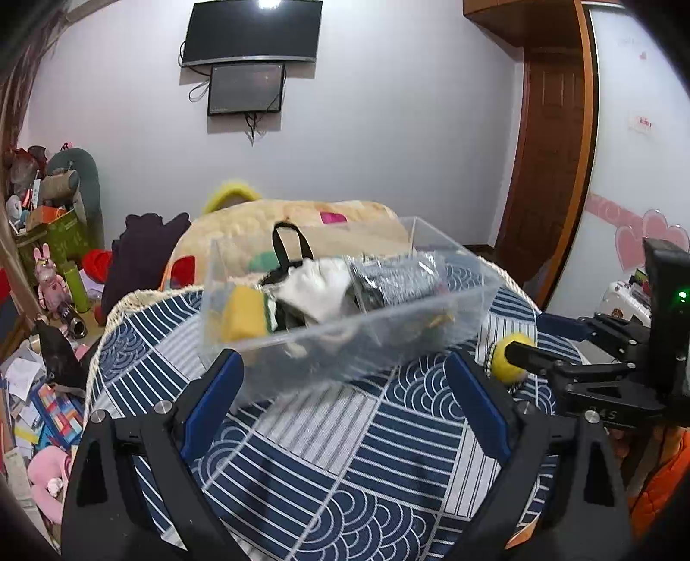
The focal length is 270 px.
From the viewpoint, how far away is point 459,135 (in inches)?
62.96

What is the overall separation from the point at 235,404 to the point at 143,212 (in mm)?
1585

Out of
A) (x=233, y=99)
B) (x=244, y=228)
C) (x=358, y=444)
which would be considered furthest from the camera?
(x=233, y=99)

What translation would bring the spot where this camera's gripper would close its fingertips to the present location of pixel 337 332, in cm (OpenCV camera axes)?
(-0.5, -0.2, 3.4)

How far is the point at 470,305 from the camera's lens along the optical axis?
0.208 m

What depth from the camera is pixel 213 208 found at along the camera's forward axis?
1344 millimetres

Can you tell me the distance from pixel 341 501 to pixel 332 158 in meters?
1.578

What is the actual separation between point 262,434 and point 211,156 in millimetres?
1475

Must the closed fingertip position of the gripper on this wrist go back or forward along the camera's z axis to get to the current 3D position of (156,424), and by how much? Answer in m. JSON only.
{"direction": "back", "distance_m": 0.075}

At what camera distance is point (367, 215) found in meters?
0.854

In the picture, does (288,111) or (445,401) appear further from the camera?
(288,111)

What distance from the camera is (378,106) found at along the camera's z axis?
4.428 feet

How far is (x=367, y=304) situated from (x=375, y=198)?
5.179ft

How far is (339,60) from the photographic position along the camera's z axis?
1.131m

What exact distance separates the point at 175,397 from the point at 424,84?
191.4 cm

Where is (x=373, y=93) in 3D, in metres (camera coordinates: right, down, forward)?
(0.167, -1.108, 1.295)

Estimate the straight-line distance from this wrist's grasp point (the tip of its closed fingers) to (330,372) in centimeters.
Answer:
7.1

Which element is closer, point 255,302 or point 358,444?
point 358,444

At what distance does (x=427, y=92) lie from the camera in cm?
136.9

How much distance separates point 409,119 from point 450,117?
350 millimetres

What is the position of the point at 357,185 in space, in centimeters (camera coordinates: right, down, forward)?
(7.3, -58.6, 159.1)

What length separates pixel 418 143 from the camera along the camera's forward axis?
154.8cm

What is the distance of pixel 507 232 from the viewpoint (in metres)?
1.992

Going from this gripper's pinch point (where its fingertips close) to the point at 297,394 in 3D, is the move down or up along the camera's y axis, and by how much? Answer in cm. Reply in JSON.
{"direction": "down", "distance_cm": 5.6}

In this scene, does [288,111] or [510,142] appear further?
[510,142]

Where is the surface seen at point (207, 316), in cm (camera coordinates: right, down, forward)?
(-9.2, 2.5, 15.9)

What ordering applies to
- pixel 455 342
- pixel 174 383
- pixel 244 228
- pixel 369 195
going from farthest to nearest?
1. pixel 369 195
2. pixel 244 228
3. pixel 455 342
4. pixel 174 383
